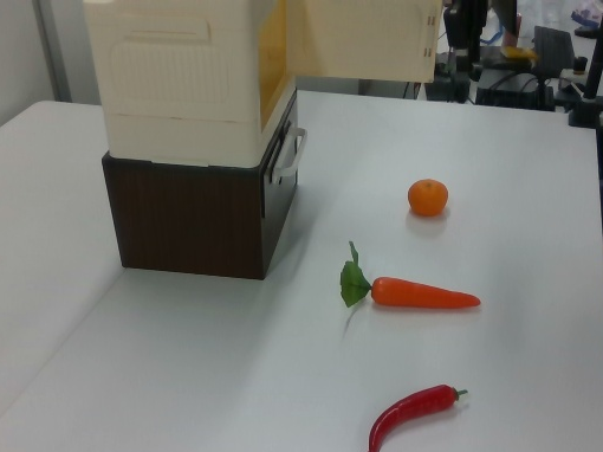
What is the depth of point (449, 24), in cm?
100.9
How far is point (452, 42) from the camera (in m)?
1.036
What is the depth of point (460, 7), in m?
1.007
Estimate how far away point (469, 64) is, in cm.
106.5
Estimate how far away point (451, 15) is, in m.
0.999
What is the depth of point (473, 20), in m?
1.027
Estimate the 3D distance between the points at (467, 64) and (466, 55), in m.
0.016
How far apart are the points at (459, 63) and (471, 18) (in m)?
0.065
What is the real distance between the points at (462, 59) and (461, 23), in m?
0.070
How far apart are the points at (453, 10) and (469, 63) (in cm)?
9.4
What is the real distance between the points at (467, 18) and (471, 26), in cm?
1.3
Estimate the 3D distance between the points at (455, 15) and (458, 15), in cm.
0.4
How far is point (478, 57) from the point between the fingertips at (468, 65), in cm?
2.3
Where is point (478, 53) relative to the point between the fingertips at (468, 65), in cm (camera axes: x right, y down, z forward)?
1.6, -1.9, 0.4
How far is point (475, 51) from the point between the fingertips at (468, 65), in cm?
2.6
